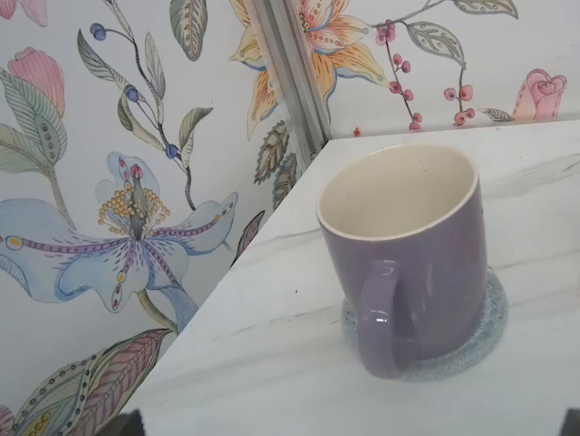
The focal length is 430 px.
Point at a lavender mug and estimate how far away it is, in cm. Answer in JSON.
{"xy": [400, 207], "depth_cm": 27.6}
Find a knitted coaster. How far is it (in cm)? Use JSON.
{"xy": [460, 360], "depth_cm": 24.0}
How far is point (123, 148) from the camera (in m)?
0.35
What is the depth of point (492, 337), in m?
0.25
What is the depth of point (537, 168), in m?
0.37
